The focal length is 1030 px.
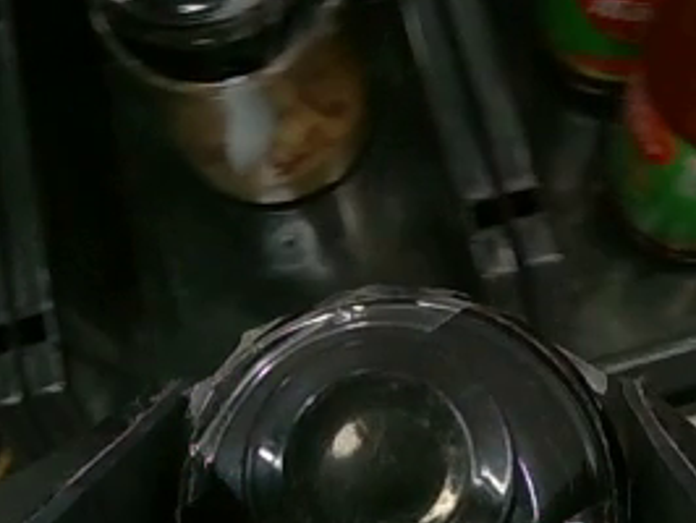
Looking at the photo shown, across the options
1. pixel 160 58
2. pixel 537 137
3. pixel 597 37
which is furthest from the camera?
pixel 537 137

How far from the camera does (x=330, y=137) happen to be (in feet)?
0.998

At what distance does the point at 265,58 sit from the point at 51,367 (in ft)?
0.291

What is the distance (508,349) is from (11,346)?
161 millimetres

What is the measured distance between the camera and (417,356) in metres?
0.121

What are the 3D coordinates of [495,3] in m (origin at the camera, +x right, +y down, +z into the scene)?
(0.050, -0.086, 0.344)

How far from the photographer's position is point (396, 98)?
0.341 m

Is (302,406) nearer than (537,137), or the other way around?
(302,406)

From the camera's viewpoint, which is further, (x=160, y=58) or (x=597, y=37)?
(x=597, y=37)

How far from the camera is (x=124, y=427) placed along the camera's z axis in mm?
126

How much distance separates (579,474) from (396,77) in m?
0.240

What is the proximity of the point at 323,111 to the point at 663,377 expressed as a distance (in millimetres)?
118

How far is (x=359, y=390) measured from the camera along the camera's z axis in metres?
0.118

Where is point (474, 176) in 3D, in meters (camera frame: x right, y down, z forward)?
(0.031, -0.021, 0.249)

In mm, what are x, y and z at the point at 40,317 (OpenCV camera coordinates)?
(-72, 14, 251)

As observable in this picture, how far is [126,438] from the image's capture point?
120 millimetres

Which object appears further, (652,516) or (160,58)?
(160,58)

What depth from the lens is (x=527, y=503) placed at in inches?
4.54

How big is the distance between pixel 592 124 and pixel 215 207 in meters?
0.125

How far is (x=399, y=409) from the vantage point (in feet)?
0.381

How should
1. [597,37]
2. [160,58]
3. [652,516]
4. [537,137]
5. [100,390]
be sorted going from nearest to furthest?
[652,516] → [160,58] → [100,390] → [597,37] → [537,137]

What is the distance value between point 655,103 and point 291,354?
150mm

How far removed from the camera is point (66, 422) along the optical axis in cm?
25.0
